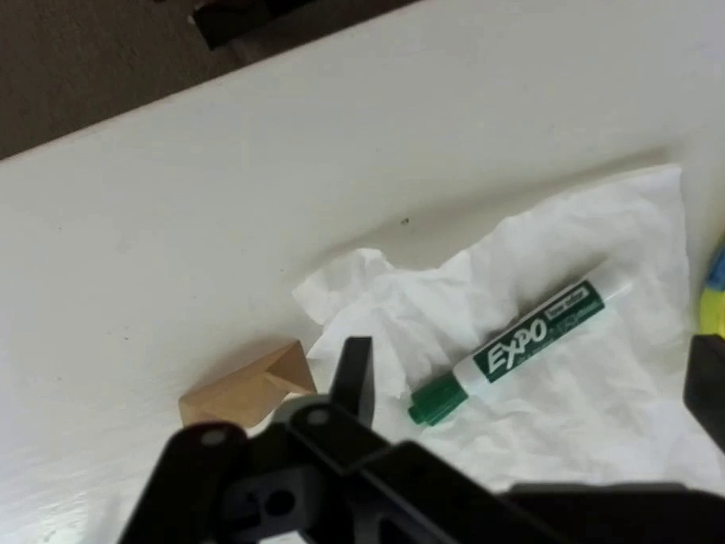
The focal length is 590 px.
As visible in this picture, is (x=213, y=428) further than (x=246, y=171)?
No

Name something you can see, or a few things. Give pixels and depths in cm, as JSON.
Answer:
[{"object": "Expo marker", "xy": [524, 340], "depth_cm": 26.9}, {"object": "paper towel", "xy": [596, 422], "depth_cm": 29.4}]

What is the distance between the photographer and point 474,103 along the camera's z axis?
0.251m

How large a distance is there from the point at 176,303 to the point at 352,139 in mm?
108

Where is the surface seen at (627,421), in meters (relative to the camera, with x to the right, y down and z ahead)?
(0.139, 0.079, 0.294)

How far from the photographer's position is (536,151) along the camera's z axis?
0.840ft

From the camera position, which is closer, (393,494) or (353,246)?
(393,494)

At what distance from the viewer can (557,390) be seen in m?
0.288

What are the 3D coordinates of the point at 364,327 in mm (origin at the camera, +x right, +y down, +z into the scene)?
(1, 25, 269)

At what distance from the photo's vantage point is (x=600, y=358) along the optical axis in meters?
0.283

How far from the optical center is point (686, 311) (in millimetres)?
276

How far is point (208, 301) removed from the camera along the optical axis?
10.80 inches

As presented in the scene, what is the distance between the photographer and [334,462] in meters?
0.102

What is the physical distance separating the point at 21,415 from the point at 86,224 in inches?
3.89

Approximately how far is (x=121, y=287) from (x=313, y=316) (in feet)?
0.279

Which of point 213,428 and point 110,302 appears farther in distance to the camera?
point 110,302

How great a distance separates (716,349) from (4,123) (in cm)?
150.0

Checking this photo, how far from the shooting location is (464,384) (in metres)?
0.275
